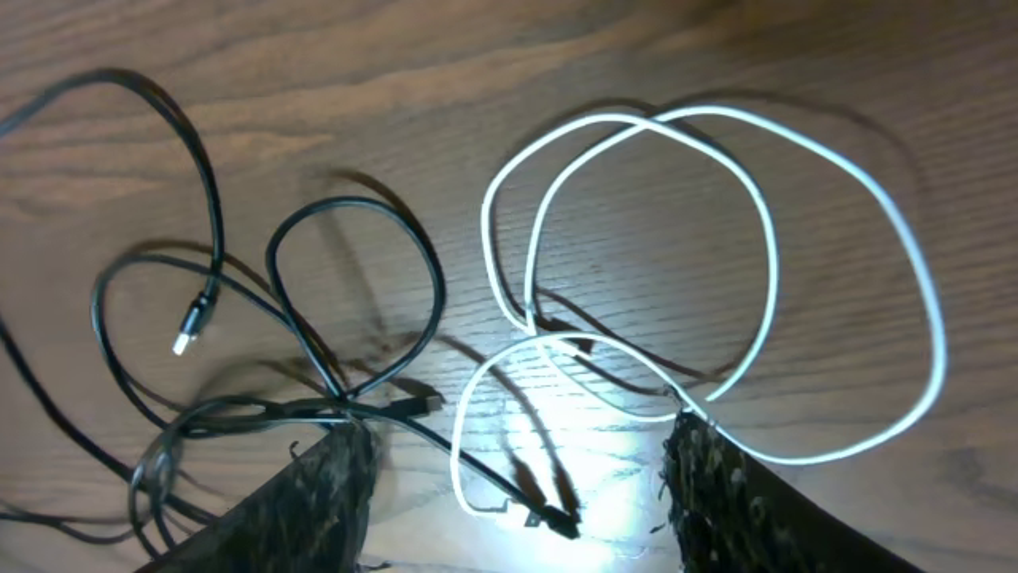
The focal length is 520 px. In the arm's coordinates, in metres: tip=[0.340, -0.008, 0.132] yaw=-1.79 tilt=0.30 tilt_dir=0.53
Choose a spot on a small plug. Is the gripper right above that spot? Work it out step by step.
Small plug: at (199, 311)
Going straight down, the gripper lands at: (571, 296)
Error right in the picture ≈ -0.197 m
Error up in the picture ≈ -0.019 m
Picture right, in the arm's axes = (cos(yaw), sin(yaw)) = (cos(-1.79), sin(-1.79)) = (-0.217, -0.976)
Picture up, in the arm's axes = (-sin(yaw), cos(yaw)) = (0.976, -0.217)
Move = error right · picture right + error up · picture up = -0.197 · (-0.217, -0.976) + (-0.019) · (0.976, -0.217) = (0.024, 0.196) m
New position = tip + move = (0.340, -0.008) + (0.024, 0.196) = (0.364, 0.188) m
Distance to move = √(0.024² + 0.196²) = 0.197 m
Lined up (within 0.02 m)? 0.197 ≥ 0.02, so no
